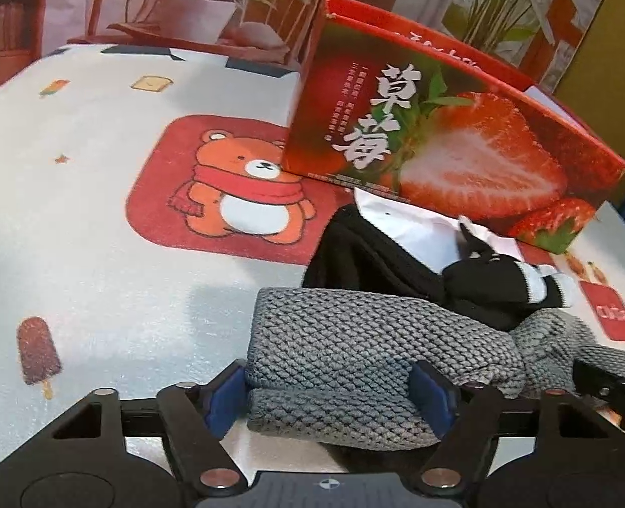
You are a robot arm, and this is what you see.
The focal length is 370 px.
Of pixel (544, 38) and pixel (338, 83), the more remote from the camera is pixel (544, 38).
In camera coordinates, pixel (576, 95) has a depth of 55 centimeters.
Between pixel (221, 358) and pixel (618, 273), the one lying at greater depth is pixel (618, 273).
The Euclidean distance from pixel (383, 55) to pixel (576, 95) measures 61 centimeters.
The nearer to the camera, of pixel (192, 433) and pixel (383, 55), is pixel (192, 433).
